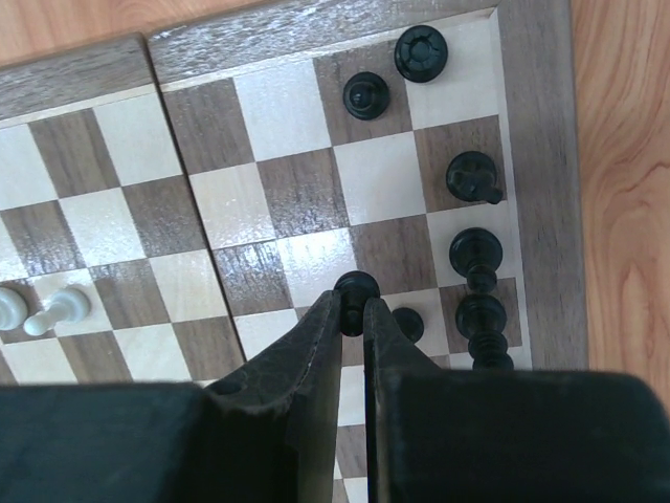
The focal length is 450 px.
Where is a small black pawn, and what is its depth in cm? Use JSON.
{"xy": [472, 175], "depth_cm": 15.3}
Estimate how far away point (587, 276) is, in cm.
19.5
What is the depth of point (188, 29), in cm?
15.6
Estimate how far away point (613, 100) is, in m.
0.171
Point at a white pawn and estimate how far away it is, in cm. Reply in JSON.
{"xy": [69, 301], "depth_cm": 19.2}
